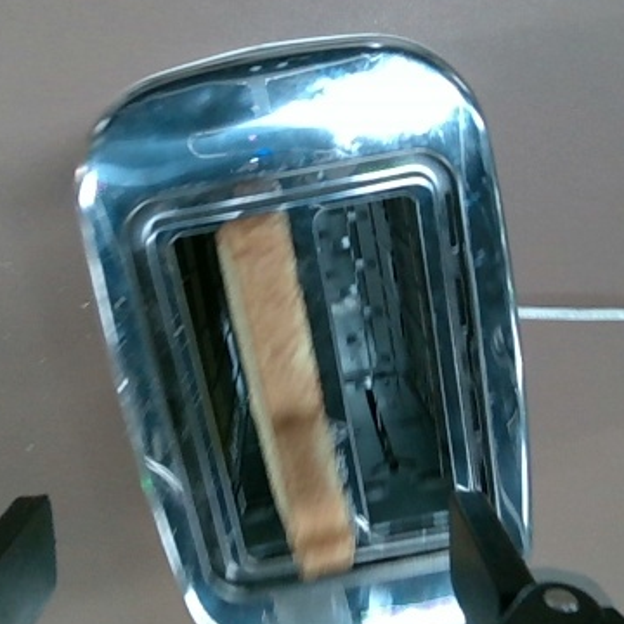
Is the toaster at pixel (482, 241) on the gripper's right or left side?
I'd say right.

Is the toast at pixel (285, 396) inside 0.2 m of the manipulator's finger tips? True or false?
true

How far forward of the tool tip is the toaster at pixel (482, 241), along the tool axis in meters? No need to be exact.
0.09 m in the pointing direction.

